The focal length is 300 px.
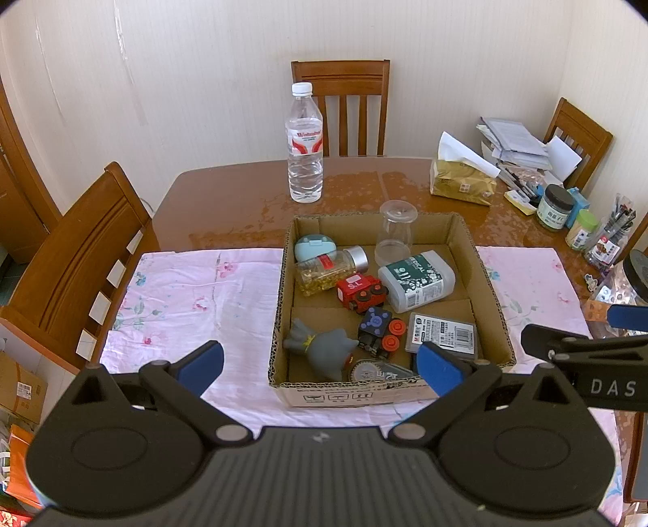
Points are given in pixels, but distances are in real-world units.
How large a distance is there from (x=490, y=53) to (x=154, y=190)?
183.4 centimetres

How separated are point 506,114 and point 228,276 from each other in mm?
1480

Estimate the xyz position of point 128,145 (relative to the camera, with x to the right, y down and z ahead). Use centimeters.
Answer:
(-98.1, -64.9, 121.8)

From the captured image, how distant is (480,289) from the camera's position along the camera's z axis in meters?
0.35

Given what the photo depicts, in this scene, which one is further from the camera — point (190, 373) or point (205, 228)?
point (205, 228)

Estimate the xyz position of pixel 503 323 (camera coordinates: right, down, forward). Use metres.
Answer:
(0.204, 0.057, 0.290)

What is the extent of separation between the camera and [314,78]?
39.67 inches

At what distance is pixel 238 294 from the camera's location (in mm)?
422

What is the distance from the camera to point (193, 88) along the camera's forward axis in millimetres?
1054

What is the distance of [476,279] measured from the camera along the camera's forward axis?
1.178 feet

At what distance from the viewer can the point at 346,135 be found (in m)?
1.19

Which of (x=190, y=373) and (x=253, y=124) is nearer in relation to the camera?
(x=190, y=373)

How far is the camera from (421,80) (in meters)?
1.05

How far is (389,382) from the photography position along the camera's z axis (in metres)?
0.26

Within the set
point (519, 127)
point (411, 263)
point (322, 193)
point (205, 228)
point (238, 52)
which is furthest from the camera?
point (519, 127)

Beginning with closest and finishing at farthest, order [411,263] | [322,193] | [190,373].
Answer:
1. [190,373]
2. [411,263]
3. [322,193]

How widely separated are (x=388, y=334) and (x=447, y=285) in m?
0.10

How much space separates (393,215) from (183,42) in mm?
1210

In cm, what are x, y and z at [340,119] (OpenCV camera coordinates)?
(8.4, -63.8, 114.5)

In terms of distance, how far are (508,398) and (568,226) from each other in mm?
648

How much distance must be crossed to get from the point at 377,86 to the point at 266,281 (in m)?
1.01

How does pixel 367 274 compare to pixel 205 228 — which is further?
pixel 205 228

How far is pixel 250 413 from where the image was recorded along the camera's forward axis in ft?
1.02
